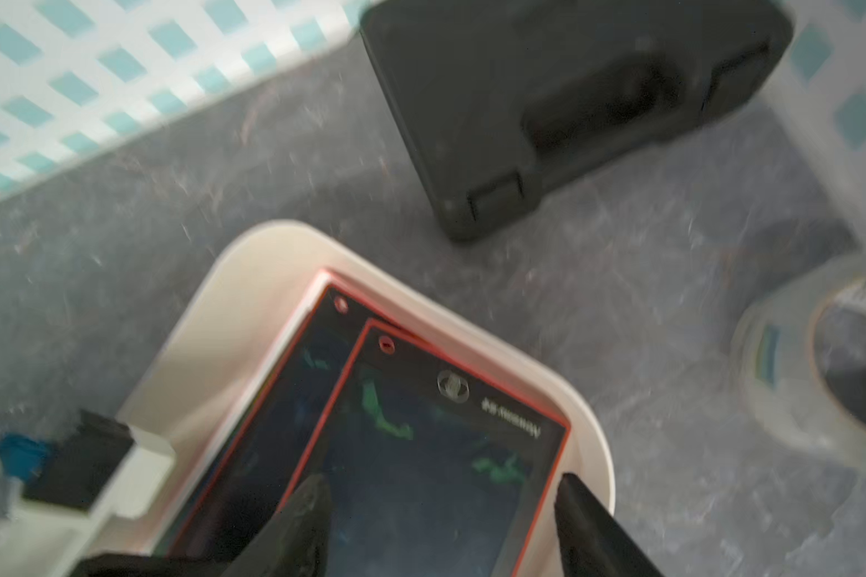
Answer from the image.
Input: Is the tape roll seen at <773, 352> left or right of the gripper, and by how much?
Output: right by 6.8 inches
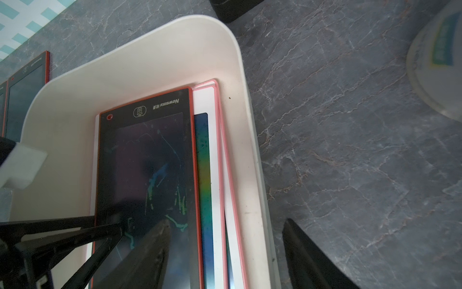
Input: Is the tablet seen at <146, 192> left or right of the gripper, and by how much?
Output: left by 3.6 inches
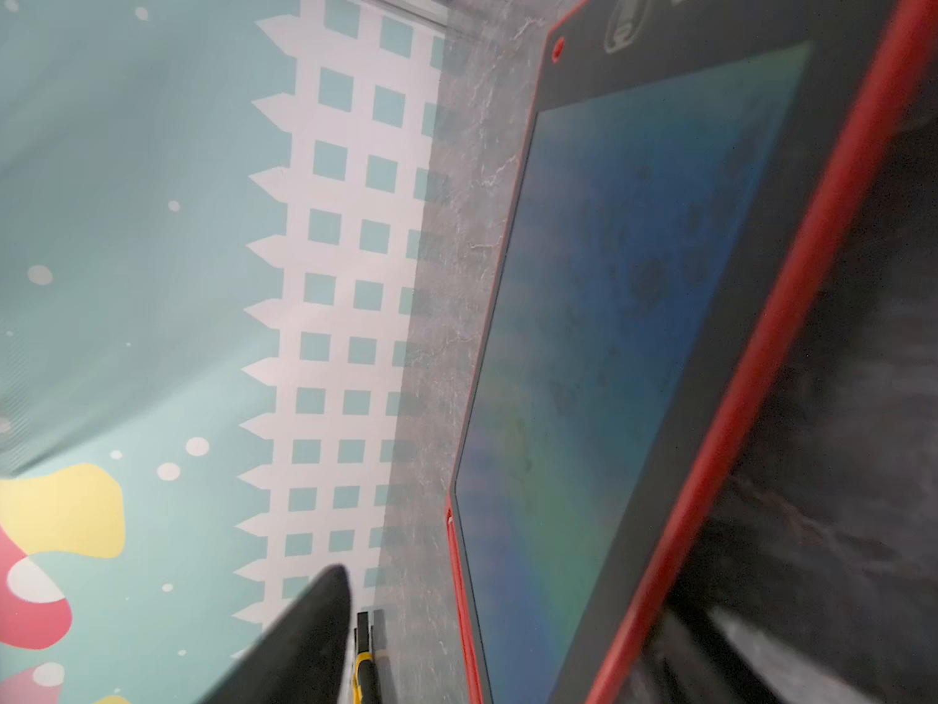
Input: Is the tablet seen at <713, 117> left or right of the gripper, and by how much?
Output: right by 1.4 inches
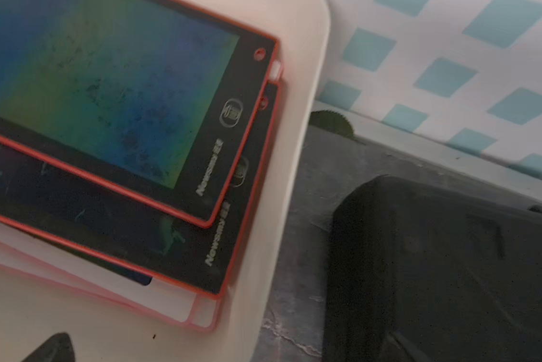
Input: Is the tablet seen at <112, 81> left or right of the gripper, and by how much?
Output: left by 3.1 inches
